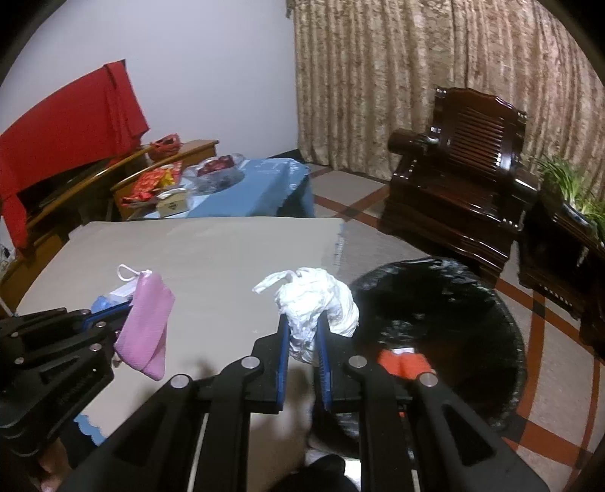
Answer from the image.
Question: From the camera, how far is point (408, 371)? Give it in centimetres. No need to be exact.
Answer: roughly 35 cm

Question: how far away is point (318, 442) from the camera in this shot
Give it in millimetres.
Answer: roughly 226 mm

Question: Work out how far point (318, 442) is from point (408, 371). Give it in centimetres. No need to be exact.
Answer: roughly 21 cm

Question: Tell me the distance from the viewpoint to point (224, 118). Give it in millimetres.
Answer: roughly 1771 mm

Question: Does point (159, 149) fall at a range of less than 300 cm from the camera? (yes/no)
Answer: yes

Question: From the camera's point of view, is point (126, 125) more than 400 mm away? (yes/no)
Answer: yes

